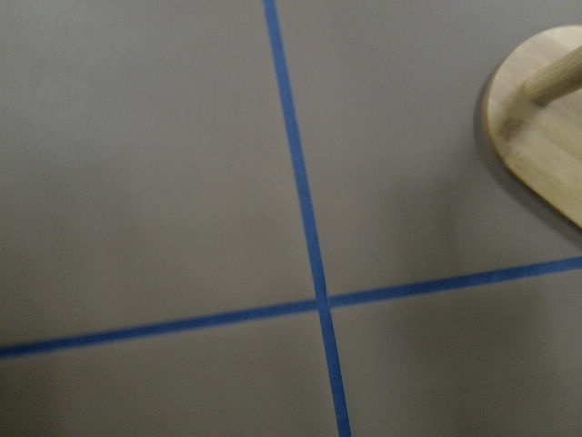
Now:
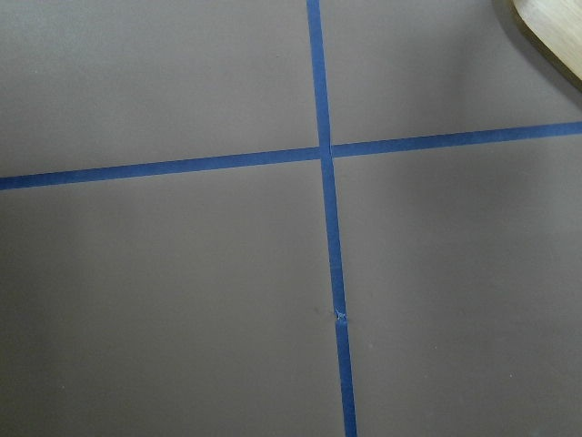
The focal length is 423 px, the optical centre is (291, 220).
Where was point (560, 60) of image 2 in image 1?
[551, 198]
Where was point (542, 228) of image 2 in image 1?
[547, 367]
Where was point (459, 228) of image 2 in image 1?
[464, 373]
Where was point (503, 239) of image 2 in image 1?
[509, 381]
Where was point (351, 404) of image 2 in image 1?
out of view
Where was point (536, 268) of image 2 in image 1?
[545, 407]
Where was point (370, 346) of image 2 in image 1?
out of view
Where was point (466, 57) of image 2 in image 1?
[457, 202]
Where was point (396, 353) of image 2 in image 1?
out of view
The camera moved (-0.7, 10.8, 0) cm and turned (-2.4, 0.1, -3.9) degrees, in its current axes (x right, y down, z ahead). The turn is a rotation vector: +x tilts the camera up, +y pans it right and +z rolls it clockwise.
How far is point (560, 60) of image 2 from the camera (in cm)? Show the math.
Same point in image 1: (551, 198)
Lens distortion: small
Corrected for the turn = (551, 198) rotated by (2.4, -0.1, 3.9) degrees = (552, 198)
Shift in y = 198 - 60 = 138 px
Pixels from centre = 198 - 220 = -22 px
Depth = (focal length × move down - pixels from centre × move ahead) / shift = (423 × 10.8 - (-22) × 0) / 138 = (4568.4 - 0) / 138 = 4568.4 / 138 = 33.1 cm
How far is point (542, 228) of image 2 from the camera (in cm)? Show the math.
Same point in image 1: (547, 367)
Lens distortion: small
Corrected for the turn = (547, 367) rotated by (2.4, -0.1, 3.9) degrees = (533, 364)
Shift in y = 364 - 228 = 136 px
Pixels from centre = 364 - 220 = 144 px
Depth = (focal length × move down - pixels from centre × move ahead) / shift = (423 × 10.8 - 144 × 0) / 136 = (4568.4 - 0) / 136 = 4568.4 / 136 = 33.6 cm
